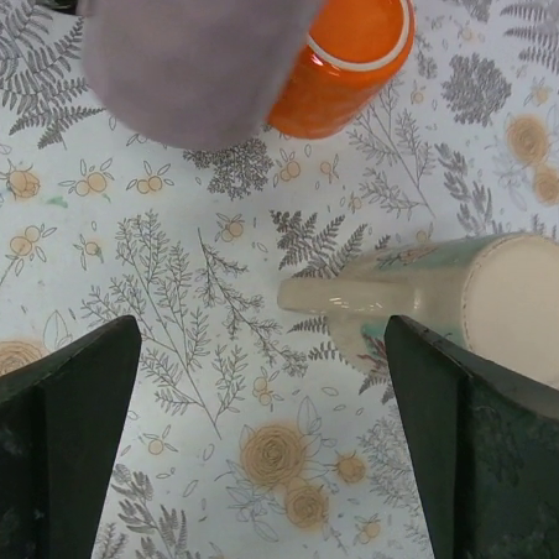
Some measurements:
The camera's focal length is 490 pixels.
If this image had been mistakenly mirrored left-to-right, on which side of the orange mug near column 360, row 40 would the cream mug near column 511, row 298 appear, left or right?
Left.

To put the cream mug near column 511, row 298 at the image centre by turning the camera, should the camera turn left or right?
Right.

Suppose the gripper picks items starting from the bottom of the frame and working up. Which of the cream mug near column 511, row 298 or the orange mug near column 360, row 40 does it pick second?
The orange mug.

